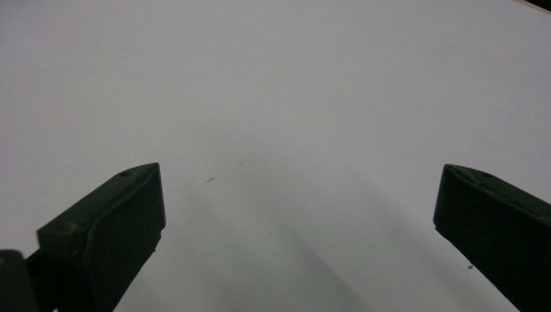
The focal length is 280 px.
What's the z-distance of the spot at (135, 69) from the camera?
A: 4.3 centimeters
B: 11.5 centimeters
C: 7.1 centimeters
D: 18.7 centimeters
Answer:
D
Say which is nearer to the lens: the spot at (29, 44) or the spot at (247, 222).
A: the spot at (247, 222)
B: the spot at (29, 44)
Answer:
A
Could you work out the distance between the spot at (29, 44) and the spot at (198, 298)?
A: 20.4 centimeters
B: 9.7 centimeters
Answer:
A
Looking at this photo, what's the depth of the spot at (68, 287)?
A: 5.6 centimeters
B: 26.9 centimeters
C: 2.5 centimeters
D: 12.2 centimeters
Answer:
A
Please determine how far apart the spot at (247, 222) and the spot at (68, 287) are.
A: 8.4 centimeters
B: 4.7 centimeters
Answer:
A
